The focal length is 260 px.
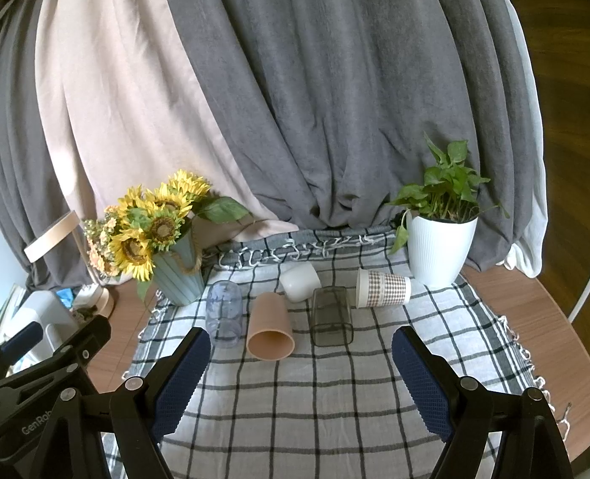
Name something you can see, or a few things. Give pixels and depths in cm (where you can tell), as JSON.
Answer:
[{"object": "checked paper cup", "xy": [382, 288], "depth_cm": 41.2}, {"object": "peach cup", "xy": [269, 326], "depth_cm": 36.5}, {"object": "clear blue-patterned cup", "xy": [224, 305]}, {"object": "white cup", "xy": [300, 281], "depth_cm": 46.6}, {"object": "white potted plant", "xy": [441, 244], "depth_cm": 39.1}, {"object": "smoky grey square cup", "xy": [331, 316], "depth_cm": 44.6}]

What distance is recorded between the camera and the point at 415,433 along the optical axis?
0.774 feet

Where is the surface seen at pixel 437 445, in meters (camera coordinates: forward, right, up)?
(0.211, 0.179, -0.254)

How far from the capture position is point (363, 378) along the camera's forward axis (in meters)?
0.330

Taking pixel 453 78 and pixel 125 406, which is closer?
pixel 125 406

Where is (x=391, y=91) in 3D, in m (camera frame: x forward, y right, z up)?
(0.441, 0.192, 0.304)

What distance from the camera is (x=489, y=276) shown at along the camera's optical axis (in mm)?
442

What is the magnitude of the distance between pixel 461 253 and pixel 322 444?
384 mm

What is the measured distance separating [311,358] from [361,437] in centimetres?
15.2

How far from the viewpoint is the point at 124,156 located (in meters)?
0.492

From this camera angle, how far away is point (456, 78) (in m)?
0.332

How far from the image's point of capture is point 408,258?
0.539 meters

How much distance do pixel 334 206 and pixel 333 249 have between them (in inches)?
3.97

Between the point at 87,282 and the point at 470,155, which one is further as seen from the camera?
the point at 87,282

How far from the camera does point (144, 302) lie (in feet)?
1.896

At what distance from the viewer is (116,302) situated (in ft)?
1.942

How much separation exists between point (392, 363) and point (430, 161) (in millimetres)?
413

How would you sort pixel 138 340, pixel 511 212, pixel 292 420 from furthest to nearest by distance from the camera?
pixel 138 340, pixel 511 212, pixel 292 420
